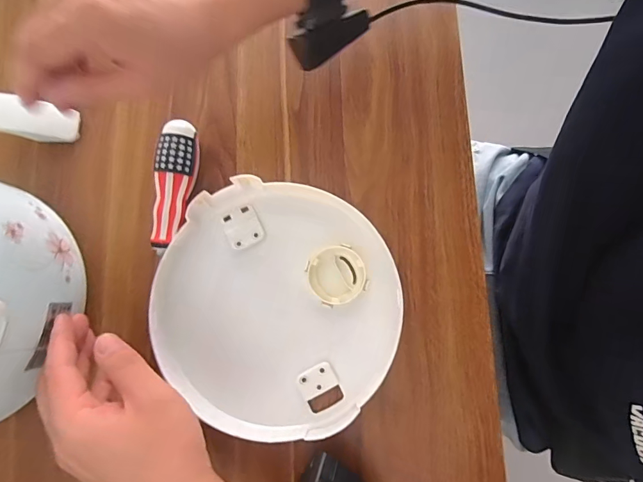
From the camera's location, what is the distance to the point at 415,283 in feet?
1.170

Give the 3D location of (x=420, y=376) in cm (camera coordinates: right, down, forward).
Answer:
(8.6, 11.5, 34.3)

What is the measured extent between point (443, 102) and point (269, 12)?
0.601 ft

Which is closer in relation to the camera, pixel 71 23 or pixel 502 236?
pixel 71 23

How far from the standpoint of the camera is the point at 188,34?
27.8cm

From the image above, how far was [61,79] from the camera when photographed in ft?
0.862

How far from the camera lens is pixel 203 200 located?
359mm

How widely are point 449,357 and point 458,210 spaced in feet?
0.431

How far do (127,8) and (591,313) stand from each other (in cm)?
37.2

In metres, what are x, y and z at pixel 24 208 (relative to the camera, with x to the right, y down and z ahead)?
(-0.229, -0.025, 0.324)

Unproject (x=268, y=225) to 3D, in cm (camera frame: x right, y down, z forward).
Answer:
(-4.8, -1.5, 37.2)

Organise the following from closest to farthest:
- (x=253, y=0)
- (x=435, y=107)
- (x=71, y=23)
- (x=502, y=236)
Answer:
(x=71, y=23)
(x=253, y=0)
(x=435, y=107)
(x=502, y=236)

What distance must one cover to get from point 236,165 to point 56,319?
0.188m

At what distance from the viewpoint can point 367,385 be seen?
13.27 inches

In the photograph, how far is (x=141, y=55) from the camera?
0.879 feet

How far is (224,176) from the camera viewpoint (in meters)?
0.387

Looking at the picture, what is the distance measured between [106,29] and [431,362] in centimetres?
33.8

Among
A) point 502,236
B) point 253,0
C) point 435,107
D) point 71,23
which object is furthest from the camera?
point 502,236

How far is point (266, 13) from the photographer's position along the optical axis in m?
0.295

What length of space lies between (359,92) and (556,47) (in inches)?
8.67

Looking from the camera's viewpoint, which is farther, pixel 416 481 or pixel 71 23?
pixel 416 481

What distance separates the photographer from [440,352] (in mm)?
346

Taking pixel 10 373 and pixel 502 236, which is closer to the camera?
pixel 10 373
